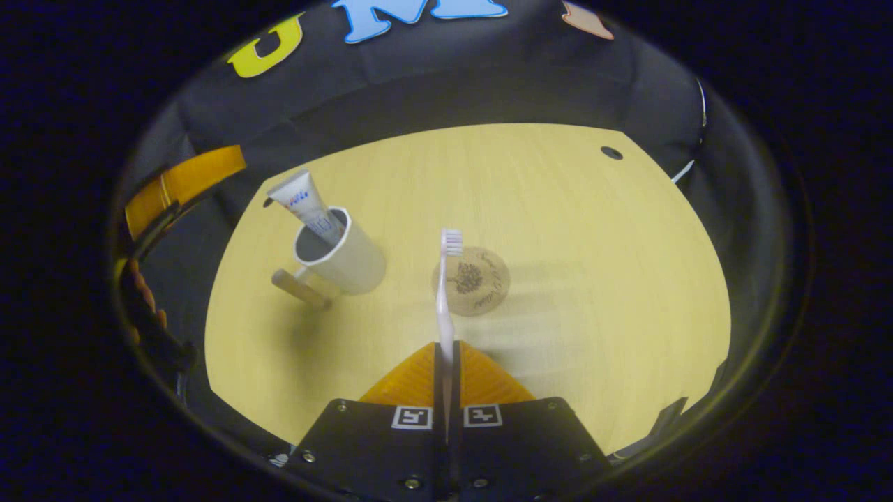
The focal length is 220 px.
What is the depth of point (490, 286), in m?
0.258
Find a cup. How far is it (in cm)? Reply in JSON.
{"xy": [349, 263], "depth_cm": 21.7}
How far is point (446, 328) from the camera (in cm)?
14.7
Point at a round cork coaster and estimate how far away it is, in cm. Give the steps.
Position in the image: (478, 279)
Edge pixels: (446, 281), (510, 281)
Apparent span = 510 - 446 = 64 px
Real span ≈ 7.7 cm
Depth = focal length × real span / apparent span = 220 × 7.7 / 64 = 26.5 cm
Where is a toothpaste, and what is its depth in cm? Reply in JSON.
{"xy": [296, 194], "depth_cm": 16.1}
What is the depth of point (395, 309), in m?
0.266
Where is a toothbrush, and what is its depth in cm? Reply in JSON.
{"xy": [451, 236], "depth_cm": 16.6}
